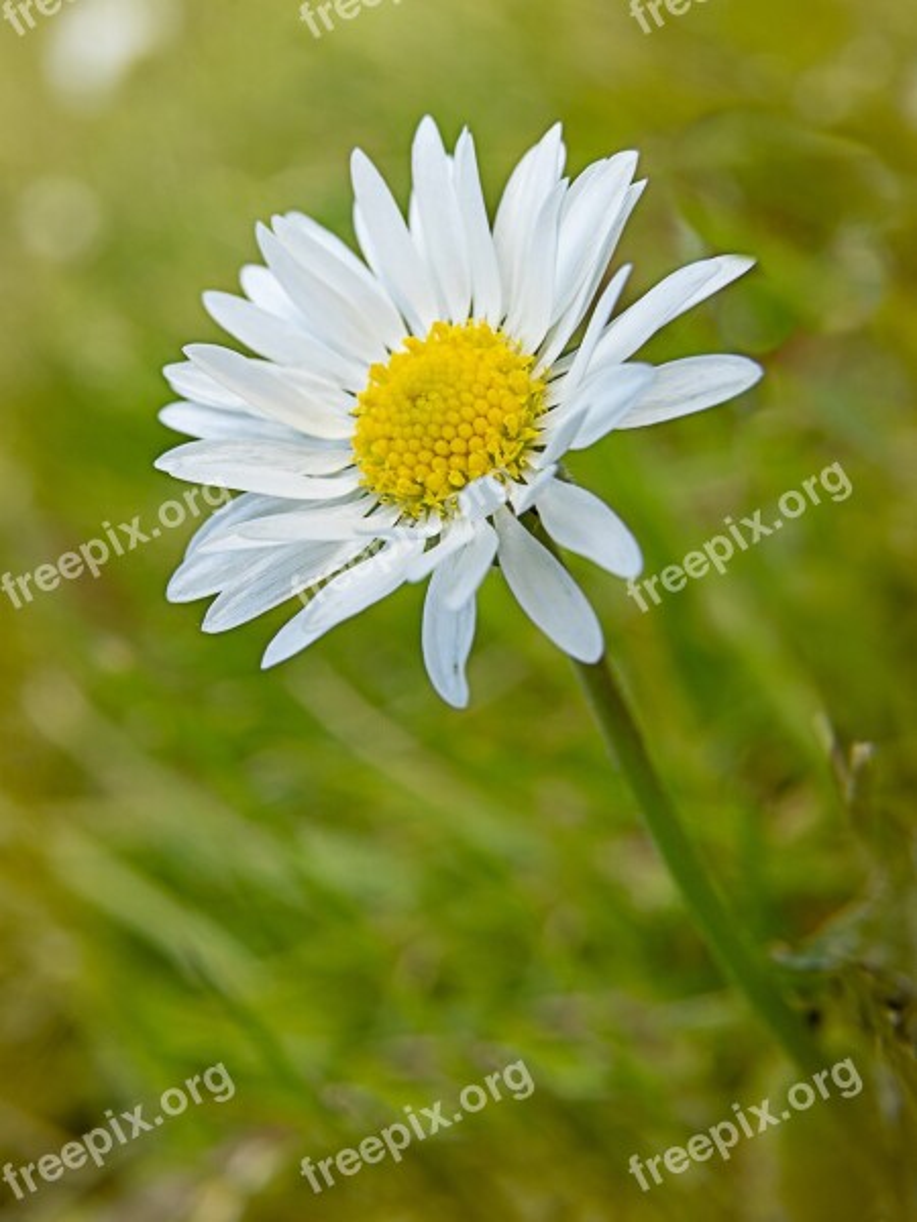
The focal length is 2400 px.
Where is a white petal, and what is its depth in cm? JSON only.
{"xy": [441, 223], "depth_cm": 9.4}
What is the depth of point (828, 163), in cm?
13.9
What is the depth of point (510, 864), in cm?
13.6
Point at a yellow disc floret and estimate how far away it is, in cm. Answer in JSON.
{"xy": [447, 416], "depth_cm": 9.2}
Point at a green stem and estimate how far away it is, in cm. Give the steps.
Position in the image: (693, 870)
Endpoints: (579, 662), (803, 1066)
Size in pixels = sqrt((803 - 579)**2 + (1066 - 662)**2) = 462 px
Actual size ~ 1.8 cm
Depth = focal length * actual size / size in pixels = 2400 * 1.8 / 462 = 9.4 cm
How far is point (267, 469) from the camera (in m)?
0.093
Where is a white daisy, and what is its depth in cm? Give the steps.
Position in the image: (430, 404)
Endpoints: (174, 599), (642, 188)
Size in pixels = sqrt((642 - 174)**2 + (599 - 188)**2) = 623 px
Actual size ~ 2.4 cm
Depth = focal length * actual size / size in pixels = 2400 * 2.4 / 623 = 9.2 cm
